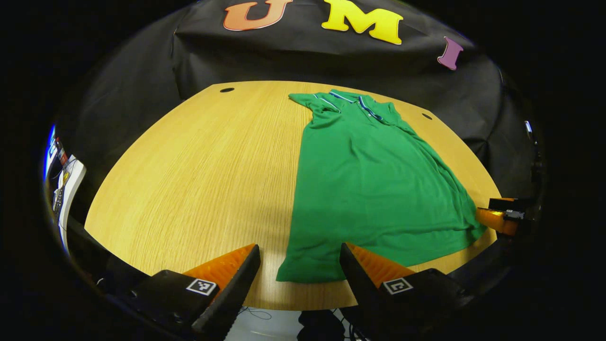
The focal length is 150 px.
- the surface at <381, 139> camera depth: 27.6 cm
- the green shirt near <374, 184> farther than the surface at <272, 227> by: 4.4 cm
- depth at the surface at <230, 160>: 21.2 cm
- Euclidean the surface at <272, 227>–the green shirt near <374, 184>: 15.2 cm
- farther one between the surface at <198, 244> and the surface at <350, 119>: the surface at <350, 119>
